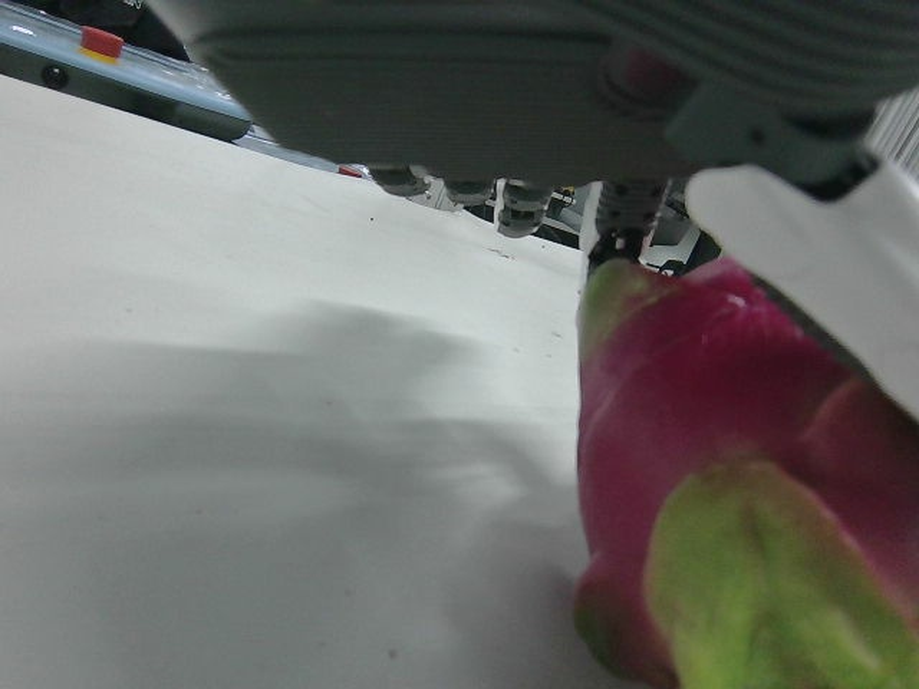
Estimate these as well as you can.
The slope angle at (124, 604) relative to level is 0°.
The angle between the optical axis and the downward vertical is 71°.
